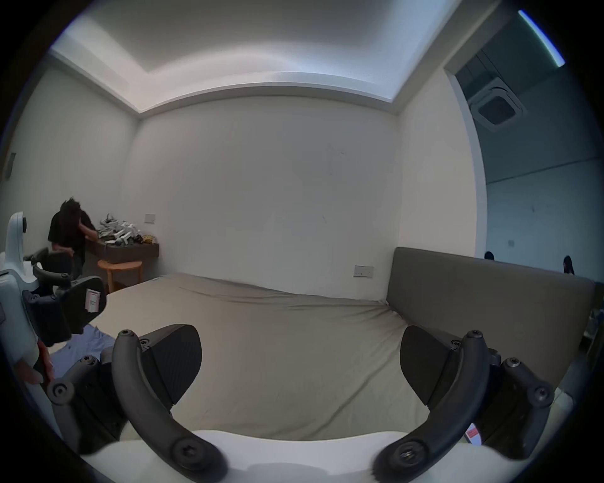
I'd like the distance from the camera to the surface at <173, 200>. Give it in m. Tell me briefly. It's 1.43 m away.
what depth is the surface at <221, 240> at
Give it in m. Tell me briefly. About 1.44 m from the camera.
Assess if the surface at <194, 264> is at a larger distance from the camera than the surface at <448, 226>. Yes.
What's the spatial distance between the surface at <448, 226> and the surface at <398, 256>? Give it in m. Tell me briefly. roughly 0.54 m
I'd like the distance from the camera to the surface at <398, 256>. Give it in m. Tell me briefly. Close to 1.31 m.
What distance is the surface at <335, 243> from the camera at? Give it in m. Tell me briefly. Maybe 1.43 m.
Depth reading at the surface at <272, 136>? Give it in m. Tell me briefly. Roughly 1.39 m.
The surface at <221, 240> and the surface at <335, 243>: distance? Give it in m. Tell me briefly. approx 0.96 m
